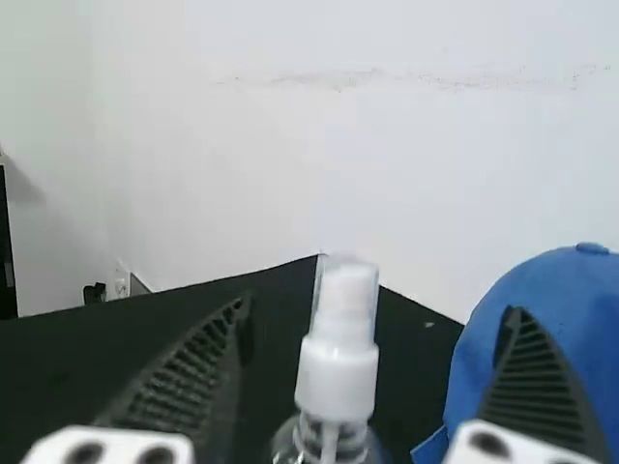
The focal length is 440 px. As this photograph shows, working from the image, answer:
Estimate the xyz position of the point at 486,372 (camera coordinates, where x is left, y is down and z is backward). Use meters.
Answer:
(-0.093, 0.074, -0.224)

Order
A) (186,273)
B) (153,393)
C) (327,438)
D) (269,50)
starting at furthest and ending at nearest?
(186,273) → (269,50) → (327,438) → (153,393)

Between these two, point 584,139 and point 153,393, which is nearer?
point 153,393

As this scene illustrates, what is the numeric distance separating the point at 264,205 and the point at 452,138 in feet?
1.077

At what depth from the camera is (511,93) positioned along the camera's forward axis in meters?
0.385

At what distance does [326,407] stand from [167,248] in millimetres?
920

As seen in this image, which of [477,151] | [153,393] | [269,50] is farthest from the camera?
[269,50]

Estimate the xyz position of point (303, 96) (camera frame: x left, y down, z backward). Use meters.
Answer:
(0.001, -0.176, -0.589)

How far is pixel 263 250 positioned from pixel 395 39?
0.363 m

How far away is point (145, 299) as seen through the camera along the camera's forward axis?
40.2 centimetres

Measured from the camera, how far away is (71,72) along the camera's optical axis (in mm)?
1226

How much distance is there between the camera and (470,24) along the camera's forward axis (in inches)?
16.14

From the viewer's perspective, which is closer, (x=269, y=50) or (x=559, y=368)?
(x=559, y=368)

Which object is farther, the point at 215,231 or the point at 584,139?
the point at 215,231

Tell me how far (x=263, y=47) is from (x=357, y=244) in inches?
12.82

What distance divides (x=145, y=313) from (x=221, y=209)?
1.370 feet

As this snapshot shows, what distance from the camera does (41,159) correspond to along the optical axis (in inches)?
55.60

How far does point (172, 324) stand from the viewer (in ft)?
1.188

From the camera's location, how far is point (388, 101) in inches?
19.11

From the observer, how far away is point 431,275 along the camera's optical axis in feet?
1.515

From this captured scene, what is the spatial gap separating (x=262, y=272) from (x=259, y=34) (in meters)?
0.374

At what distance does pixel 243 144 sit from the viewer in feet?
2.319

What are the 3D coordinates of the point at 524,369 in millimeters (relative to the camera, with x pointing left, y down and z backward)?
(-46, 30, -92)
